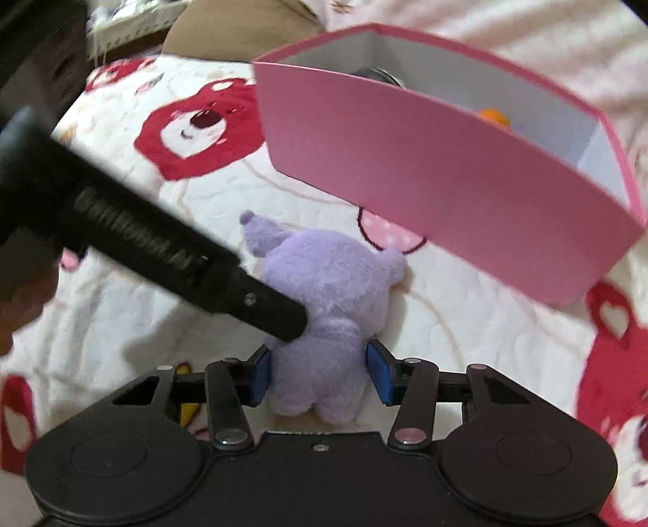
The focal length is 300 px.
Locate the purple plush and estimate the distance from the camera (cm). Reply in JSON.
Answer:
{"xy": [324, 292], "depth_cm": 13.2}

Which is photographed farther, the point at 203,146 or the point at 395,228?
the point at 203,146

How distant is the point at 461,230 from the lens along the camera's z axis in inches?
6.87

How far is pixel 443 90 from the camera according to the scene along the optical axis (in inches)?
10.71

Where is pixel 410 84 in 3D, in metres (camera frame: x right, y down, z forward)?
(0.103, -0.231, 0.292)

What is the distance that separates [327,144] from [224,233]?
101 mm

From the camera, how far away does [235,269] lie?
0.307 ft

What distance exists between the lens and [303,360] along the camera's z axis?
0.122m

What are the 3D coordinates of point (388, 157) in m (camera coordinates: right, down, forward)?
(0.040, -0.074, 0.170)

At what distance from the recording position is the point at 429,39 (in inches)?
9.08

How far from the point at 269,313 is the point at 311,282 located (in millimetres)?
26

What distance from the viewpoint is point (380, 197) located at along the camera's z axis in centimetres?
20.1

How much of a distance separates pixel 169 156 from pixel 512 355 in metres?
0.364

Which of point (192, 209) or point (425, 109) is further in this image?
point (192, 209)

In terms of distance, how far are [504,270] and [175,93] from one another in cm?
51.0

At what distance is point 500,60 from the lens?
201 millimetres

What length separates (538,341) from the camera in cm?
16.2
